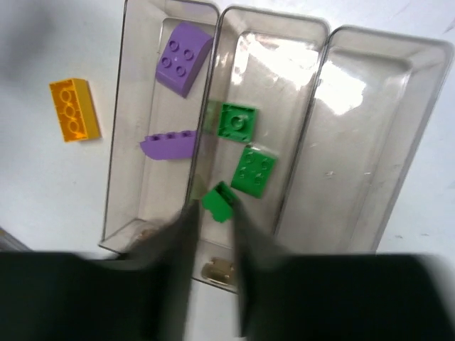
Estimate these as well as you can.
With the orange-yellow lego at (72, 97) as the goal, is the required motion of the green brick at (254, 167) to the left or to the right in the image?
left
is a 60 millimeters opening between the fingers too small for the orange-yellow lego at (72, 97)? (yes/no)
No
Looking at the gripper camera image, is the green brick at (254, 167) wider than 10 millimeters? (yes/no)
Yes
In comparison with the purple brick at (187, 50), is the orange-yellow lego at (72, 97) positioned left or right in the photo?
left
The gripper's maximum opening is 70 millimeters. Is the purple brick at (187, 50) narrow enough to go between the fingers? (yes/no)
Yes
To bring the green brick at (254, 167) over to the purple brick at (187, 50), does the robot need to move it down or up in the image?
up
